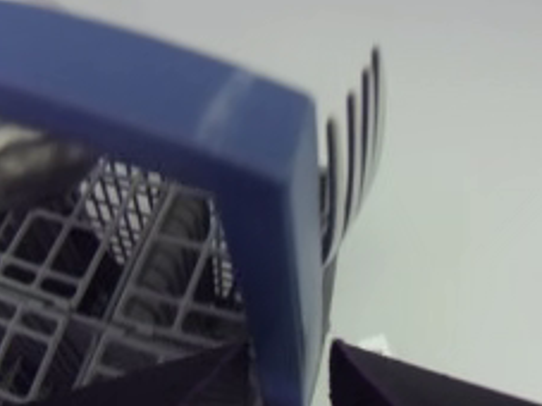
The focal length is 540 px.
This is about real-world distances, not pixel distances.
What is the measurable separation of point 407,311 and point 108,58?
9.54 inches

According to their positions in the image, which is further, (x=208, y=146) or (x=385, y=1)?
(x=385, y=1)

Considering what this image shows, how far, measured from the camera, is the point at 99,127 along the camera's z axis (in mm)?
69

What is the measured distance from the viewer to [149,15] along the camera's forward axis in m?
0.45

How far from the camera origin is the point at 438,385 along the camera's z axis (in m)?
0.07

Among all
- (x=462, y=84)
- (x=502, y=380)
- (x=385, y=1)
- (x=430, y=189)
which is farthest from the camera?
(x=385, y=1)

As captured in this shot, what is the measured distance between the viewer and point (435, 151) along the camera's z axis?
0.36m

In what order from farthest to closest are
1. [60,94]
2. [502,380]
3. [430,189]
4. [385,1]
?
[385,1] → [430,189] → [502,380] → [60,94]

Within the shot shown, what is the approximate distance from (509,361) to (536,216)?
10.9 cm

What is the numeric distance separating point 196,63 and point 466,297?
254mm

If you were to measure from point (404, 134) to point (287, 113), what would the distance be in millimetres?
304

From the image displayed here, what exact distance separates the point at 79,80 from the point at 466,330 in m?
0.26

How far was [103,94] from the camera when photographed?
0.07 m

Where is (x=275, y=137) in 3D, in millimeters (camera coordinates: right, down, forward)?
(1, -9, 73)

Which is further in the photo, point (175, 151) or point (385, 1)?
point (385, 1)

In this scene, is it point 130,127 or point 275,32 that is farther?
point 275,32

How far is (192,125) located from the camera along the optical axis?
0.230 feet

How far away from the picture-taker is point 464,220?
0.32m

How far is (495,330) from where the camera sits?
275mm

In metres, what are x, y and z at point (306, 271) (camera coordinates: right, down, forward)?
(0.006, 0.011, 0.091)

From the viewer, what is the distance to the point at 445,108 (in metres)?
0.39

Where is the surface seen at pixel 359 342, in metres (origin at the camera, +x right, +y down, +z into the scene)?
(0.045, 0.072, 0.269)
